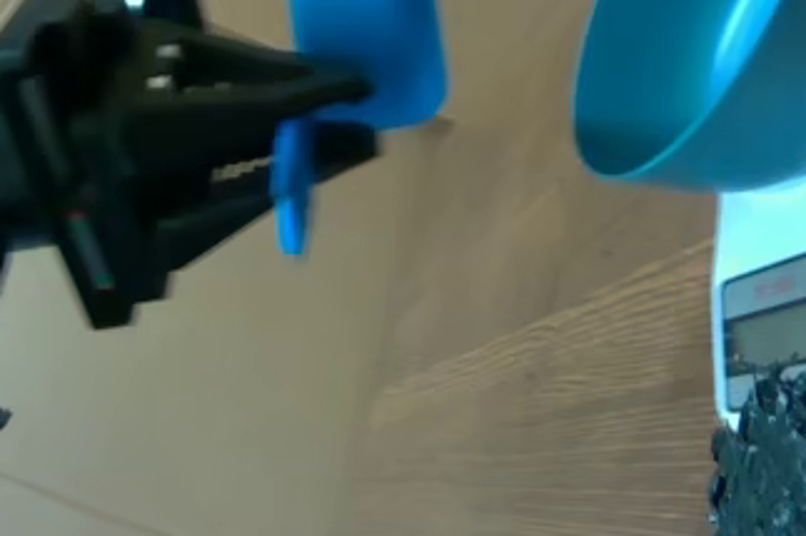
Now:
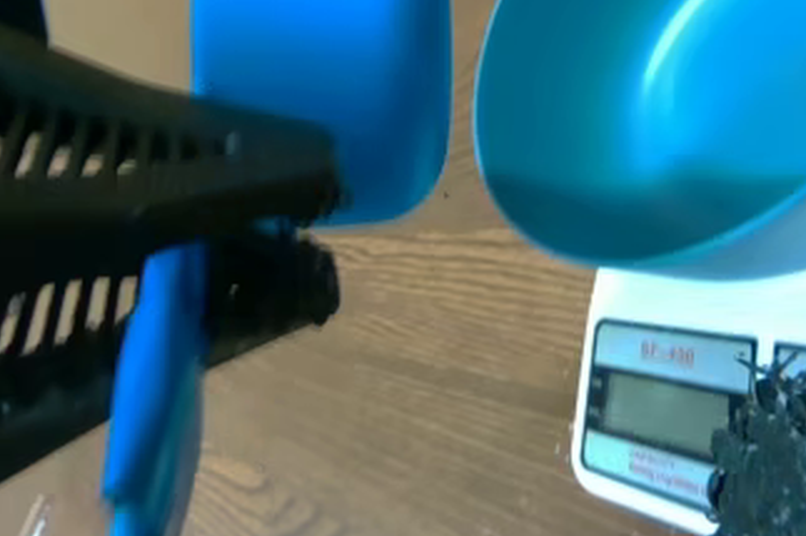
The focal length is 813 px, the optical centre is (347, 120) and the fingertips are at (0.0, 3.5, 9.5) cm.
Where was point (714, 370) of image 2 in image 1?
out of view
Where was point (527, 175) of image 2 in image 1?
[612, 122]
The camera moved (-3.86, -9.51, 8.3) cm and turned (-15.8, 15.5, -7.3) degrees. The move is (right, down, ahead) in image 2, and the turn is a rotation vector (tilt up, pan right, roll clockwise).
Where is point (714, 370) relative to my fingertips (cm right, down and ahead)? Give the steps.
Match in image 1: out of view, so can't triangulate
Depth by eye ≈ 26.6 cm
Right of the camera ≈ 12.1 cm
Down from the camera ≈ 8.3 cm
Offset = (right, down, depth) - fingertips = (12.1, 8.3, 26.6) - (0.0, 3.5, 9.5) = (12.1, 4.8, 17.1) cm
Between the fingers? no
